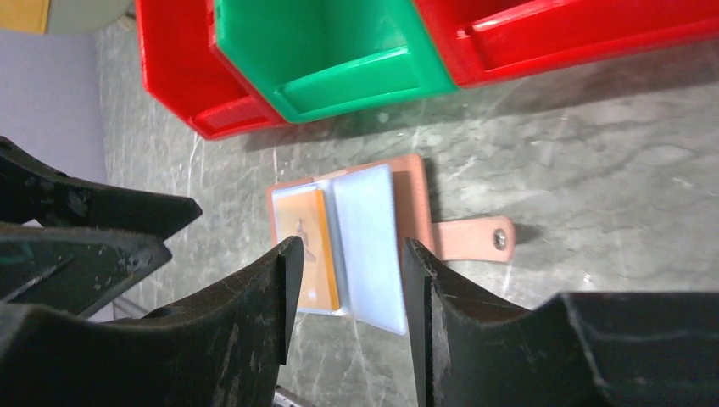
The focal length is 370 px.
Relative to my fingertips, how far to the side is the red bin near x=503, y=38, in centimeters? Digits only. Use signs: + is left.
-5.7

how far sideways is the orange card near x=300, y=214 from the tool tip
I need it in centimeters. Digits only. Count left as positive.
4.3

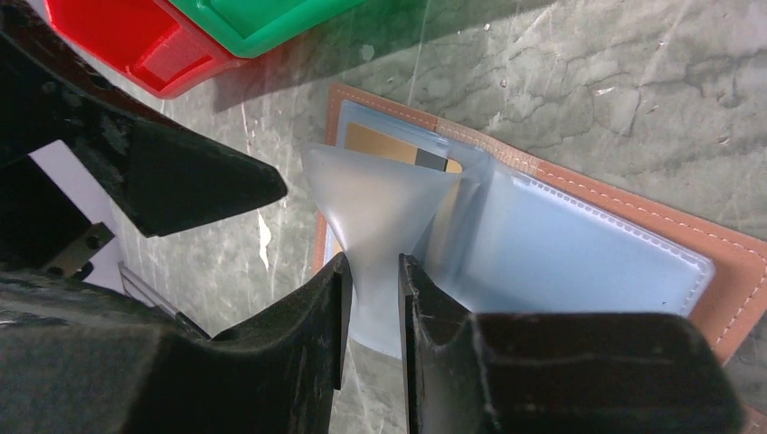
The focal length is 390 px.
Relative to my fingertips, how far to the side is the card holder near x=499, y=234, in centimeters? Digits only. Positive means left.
-4.2

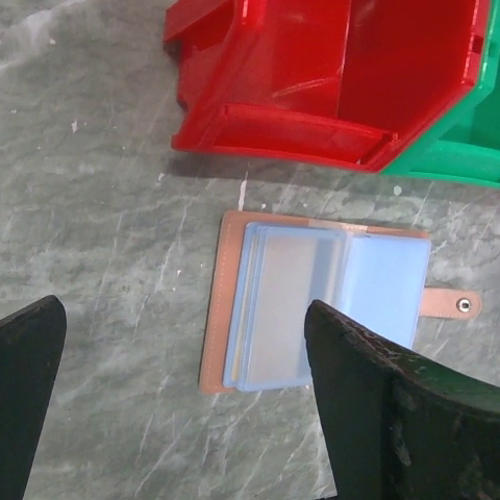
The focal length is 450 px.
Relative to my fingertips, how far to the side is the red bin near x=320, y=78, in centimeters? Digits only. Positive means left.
-7.1

